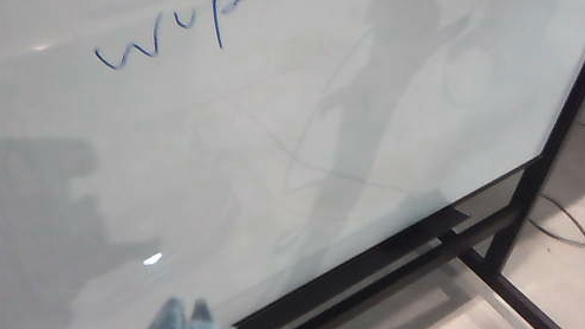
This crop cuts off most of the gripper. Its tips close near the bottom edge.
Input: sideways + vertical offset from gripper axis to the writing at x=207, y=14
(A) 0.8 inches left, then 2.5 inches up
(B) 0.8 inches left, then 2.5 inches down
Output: (B)
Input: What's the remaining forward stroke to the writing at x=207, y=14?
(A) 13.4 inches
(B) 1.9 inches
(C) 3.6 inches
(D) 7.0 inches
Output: (A)
